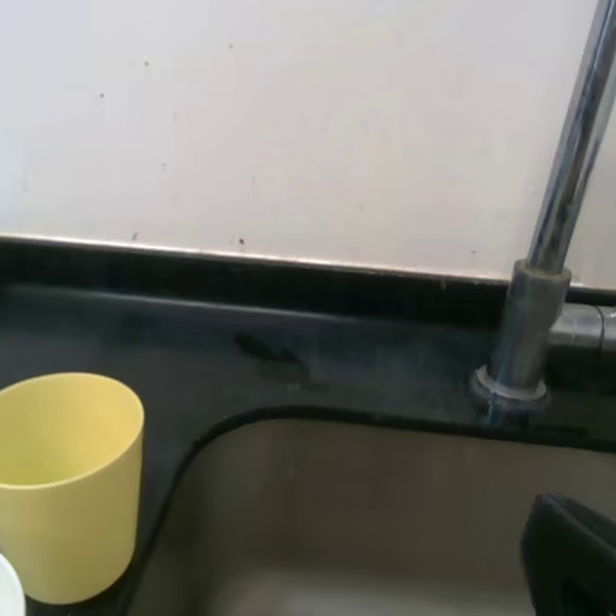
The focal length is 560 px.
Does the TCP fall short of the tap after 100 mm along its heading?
yes
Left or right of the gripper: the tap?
right
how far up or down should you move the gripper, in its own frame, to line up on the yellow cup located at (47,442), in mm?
108 mm down
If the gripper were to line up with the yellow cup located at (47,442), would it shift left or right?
left
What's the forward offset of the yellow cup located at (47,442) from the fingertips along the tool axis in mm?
139 mm
